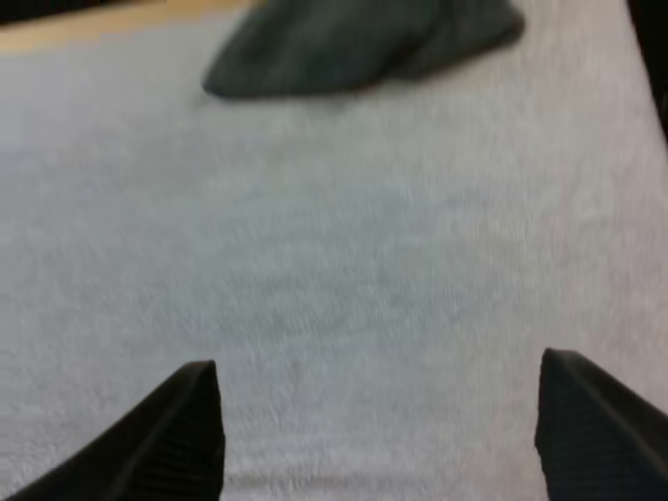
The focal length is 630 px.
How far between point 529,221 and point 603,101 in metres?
0.12

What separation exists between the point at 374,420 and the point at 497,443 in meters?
0.08

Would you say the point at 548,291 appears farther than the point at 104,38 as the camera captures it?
No

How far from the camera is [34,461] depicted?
0.46 meters

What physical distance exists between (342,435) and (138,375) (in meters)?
0.16

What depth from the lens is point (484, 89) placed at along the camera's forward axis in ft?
1.74

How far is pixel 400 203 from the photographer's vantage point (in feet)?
1.62

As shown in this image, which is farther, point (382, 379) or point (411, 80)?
point (411, 80)

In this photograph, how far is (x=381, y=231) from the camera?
0.49 metres

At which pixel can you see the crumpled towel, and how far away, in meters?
(355, 43), 0.524 meters

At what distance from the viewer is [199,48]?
2.068 ft

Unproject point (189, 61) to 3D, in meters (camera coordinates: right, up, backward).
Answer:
(-0.149, 0.195, -0.626)

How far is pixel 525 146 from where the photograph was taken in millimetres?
494

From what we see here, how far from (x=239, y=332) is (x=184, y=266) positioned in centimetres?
8.1

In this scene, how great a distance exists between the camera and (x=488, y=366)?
41.8 cm

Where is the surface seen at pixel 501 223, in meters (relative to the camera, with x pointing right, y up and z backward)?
(0.117, 0.027, -0.467)

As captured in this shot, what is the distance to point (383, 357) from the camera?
0.44 metres

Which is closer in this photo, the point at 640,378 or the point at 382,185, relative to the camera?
the point at 640,378
